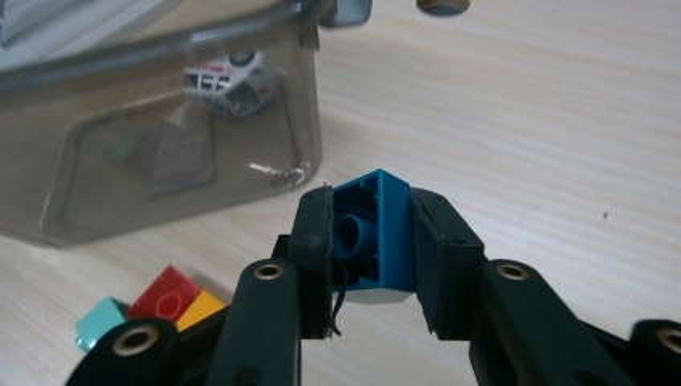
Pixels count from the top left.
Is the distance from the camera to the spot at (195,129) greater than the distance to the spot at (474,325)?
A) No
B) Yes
B

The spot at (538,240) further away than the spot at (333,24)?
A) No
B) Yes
B

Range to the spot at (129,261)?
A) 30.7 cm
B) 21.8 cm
B

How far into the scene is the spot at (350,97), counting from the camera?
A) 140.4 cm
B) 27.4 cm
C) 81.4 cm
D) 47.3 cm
B

